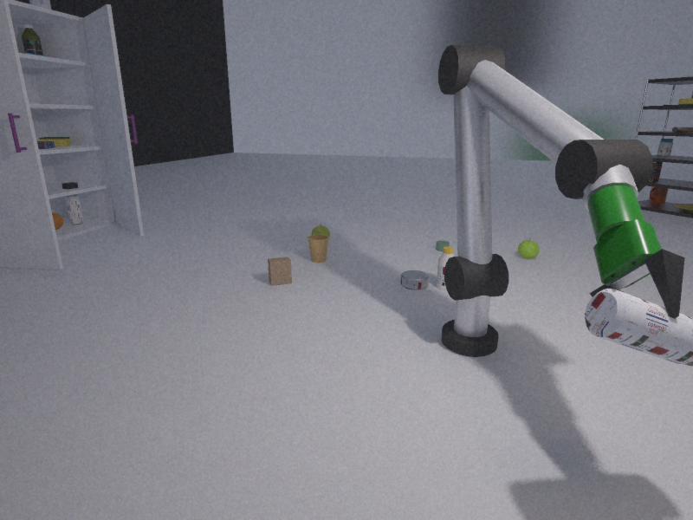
- Which sits further from the lens, point (642, 159) or the can at (414, 280)? Tell me briefly.
- The can at (414, 280), by depth.
- how far away is point (108, 106) from the can at (414, 280)
Roughly is fine. Tell me briefly.
- Best guess: 147 cm.
- What depth does the camera see point (108, 106) at? Roughly is fine. Answer in a sentence.
- That's 181 cm.
- hey which is further back, the cup at (318, 247) or point (191, 510)
Answer in a sentence.
- It would be the cup at (318, 247).
- Is the box at (280, 270) more in the foreground than point (373, 240)?
- yes
- Is point (484, 352) in excess of 43 cm from the lens?
- yes
